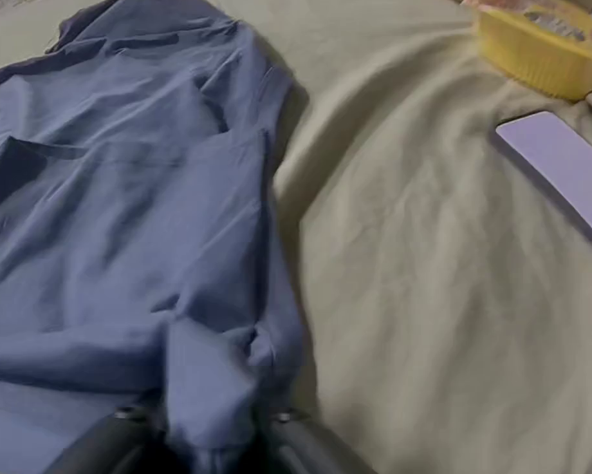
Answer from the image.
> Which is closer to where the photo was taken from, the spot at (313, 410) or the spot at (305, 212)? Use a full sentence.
In this photo, of the spot at (313, 410) and the spot at (305, 212), the one closer to the camera is the spot at (313, 410).
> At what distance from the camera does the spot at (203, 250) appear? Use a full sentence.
Along the camera's viewing axis, the spot at (203, 250) is 145 mm out.
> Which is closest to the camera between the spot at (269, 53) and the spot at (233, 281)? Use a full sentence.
Between the spot at (269, 53) and the spot at (233, 281), the one closer to the camera is the spot at (233, 281).
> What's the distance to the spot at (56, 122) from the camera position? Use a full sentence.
Relative to the camera, the spot at (56, 122) sits at a depth of 231 mm.
